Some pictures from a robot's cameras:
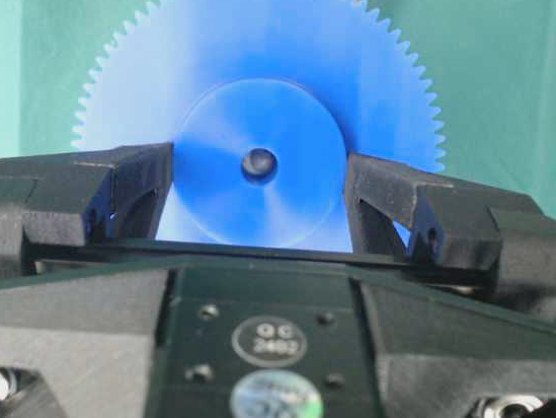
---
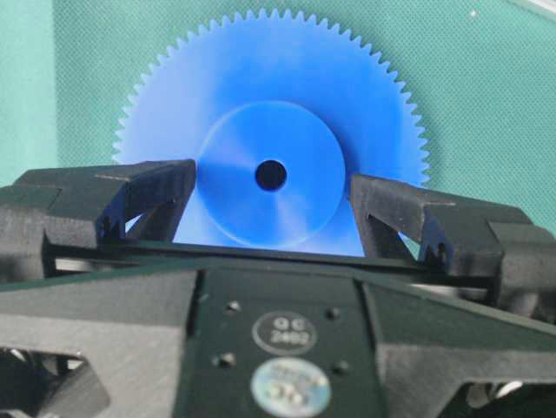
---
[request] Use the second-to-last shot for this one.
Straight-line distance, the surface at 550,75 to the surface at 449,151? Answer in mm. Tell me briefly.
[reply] Close to 52 millimeters.
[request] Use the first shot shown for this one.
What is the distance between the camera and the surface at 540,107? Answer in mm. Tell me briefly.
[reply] The depth is 281 millimeters.
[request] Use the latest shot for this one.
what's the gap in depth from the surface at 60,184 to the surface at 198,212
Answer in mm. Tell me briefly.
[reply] 68 millimeters.
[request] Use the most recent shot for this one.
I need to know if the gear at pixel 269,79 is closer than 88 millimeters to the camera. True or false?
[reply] false
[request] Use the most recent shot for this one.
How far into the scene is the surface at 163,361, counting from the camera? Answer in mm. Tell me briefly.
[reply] Approximately 86 millimeters.
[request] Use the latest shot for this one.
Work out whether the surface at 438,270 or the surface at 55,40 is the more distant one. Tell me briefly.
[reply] The surface at 55,40, I'd say.
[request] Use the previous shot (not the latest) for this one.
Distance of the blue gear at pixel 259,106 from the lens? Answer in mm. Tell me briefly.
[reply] 180 millimeters or so.
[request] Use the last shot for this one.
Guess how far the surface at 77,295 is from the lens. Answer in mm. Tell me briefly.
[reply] Looks like 93 millimeters.
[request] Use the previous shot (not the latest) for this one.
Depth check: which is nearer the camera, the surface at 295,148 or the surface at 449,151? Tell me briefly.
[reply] It looks like the surface at 295,148 is nearer.
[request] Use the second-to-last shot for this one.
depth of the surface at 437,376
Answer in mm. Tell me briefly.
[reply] About 88 millimeters.
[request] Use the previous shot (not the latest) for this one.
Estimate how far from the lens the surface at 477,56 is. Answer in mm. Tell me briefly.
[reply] 277 millimeters, roughly.
